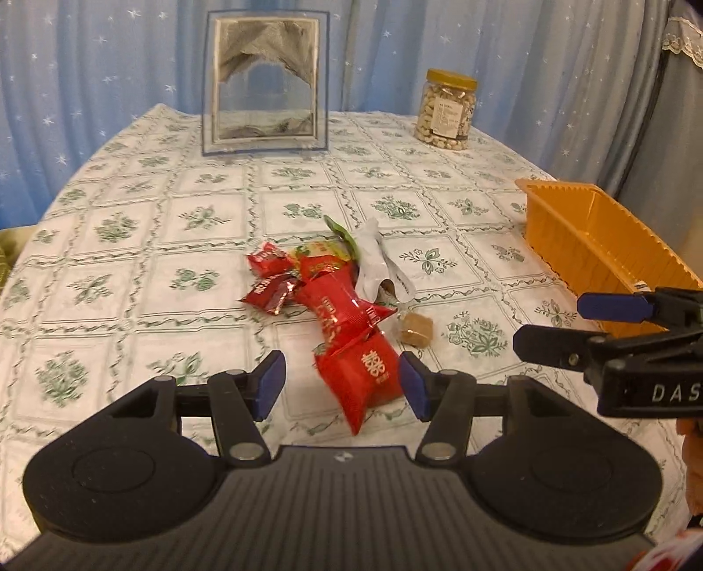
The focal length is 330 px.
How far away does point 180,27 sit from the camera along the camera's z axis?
480mm

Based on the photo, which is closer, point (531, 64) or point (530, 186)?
point (530, 186)

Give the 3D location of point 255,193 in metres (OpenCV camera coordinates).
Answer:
(-0.095, -0.091, 0.339)

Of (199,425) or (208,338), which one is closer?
(199,425)

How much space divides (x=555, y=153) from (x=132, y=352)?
1408 millimetres

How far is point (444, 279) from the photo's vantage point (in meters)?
0.273

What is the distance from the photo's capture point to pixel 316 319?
227mm

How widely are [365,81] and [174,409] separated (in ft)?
2.593

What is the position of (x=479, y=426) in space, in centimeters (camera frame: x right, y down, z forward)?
(8.3, 9.0, 17.3)

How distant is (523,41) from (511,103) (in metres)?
0.220

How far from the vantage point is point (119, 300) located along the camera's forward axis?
215mm

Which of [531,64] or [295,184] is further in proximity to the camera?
[531,64]

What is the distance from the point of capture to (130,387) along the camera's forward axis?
16.5 centimetres

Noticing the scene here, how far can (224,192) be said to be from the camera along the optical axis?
1.098 feet

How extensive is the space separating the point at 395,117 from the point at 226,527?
759 millimetres

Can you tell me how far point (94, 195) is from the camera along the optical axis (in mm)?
318

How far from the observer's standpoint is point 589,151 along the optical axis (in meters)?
0.968

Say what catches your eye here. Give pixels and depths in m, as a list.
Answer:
- table (131, 246): 0.260 m
- red snack packet (362, 378): 0.165 m
